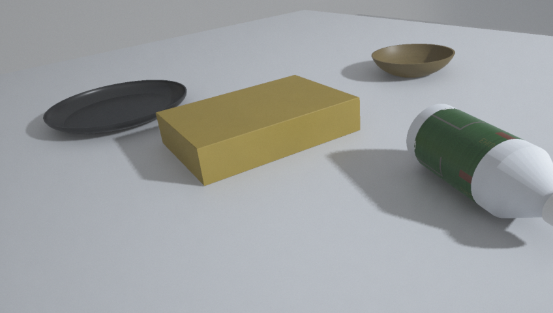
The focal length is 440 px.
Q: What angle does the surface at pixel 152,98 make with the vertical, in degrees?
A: 90°
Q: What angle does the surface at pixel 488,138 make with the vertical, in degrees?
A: 73°
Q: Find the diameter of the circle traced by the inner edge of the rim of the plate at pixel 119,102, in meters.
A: 0.227 meters
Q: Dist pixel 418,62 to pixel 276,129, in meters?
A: 0.426 meters
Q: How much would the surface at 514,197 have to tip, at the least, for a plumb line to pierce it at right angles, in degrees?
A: 85°
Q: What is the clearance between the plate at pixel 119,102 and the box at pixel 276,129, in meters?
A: 0.061 meters
